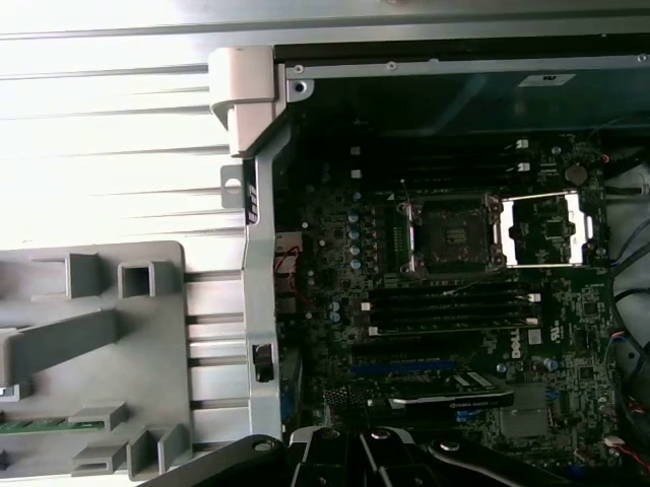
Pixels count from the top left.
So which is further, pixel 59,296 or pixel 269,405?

Pixel 59,296

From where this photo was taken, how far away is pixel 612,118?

About 34.0 centimeters

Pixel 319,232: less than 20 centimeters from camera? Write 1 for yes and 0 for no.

0

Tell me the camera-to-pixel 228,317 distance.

About 37.7 centimeters

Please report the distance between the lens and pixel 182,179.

About 38.0 centimeters

